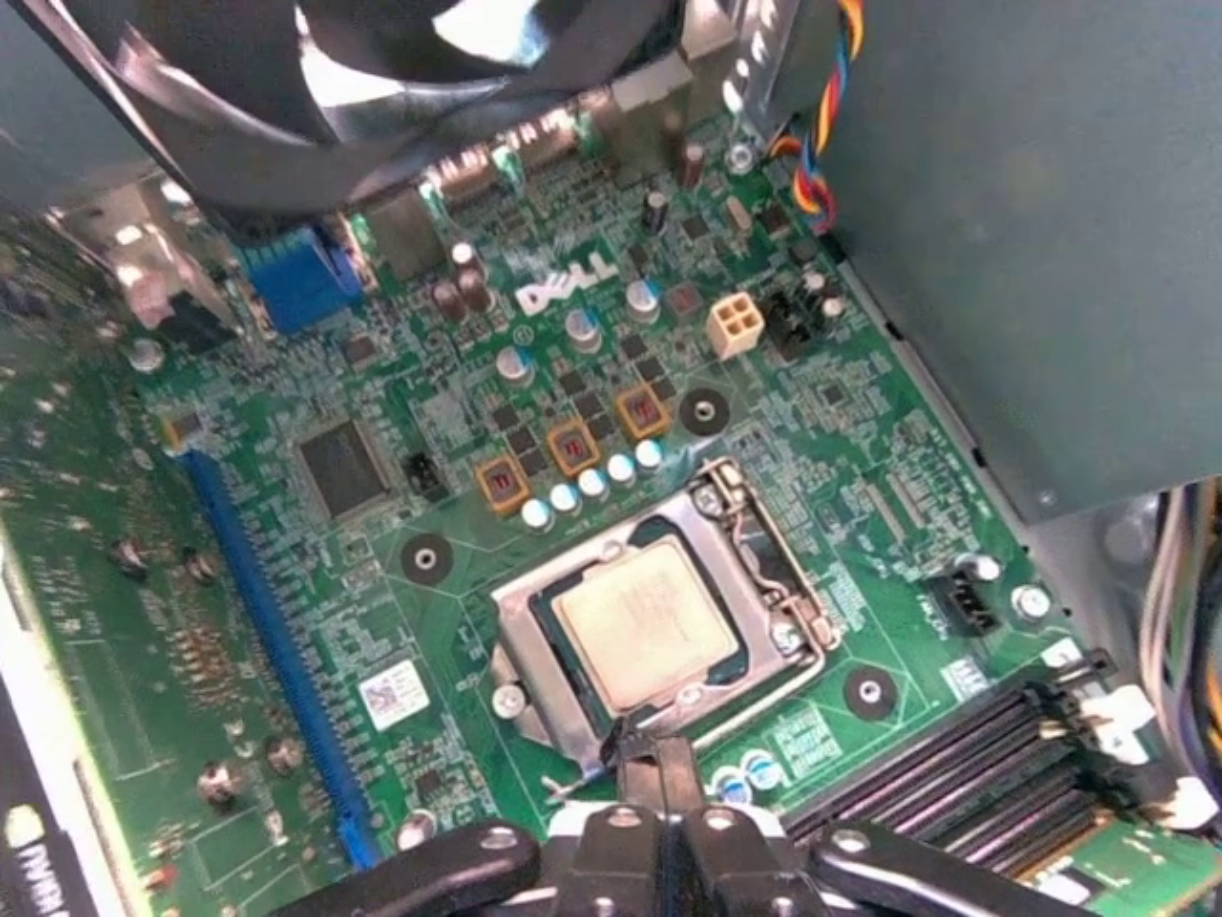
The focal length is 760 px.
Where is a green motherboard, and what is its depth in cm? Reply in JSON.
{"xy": [363, 438], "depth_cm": 18.5}
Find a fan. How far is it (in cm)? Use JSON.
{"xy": [291, 109], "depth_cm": 12.7}
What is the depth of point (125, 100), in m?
0.104
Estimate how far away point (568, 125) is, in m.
0.200
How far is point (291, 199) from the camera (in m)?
0.134
